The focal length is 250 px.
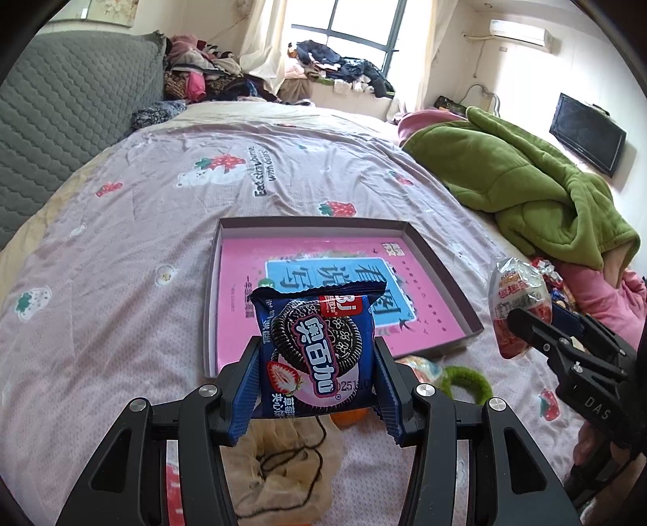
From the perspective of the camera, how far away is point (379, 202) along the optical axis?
1.609ft

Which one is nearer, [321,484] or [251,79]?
[321,484]

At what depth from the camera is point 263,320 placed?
4.27 inches

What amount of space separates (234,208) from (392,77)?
342.7 centimetres

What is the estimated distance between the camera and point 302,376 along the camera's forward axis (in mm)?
101

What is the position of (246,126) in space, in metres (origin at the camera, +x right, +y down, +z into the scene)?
(-0.244, -0.505, 0.695)

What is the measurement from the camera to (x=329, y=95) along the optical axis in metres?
2.21

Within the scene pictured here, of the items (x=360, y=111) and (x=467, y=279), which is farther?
(x=360, y=111)

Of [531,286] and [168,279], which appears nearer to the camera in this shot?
[531,286]

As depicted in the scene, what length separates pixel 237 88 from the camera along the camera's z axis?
136.0 centimetres

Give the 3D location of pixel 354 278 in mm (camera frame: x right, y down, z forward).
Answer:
(44, 1, 319)

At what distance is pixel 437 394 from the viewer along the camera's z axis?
0.07 m

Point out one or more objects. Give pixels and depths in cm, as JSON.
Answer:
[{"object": "bedsheet", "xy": [259, 178], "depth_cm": 46.5}, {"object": "blue biscuit packet", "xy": [318, 348], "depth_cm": 10.4}]

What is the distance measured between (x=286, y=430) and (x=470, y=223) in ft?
1.81

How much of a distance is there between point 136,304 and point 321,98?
281.9 centimetres

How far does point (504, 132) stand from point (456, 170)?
25.2 cm

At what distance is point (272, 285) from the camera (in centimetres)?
28.8

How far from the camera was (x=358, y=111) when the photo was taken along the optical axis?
2.40m
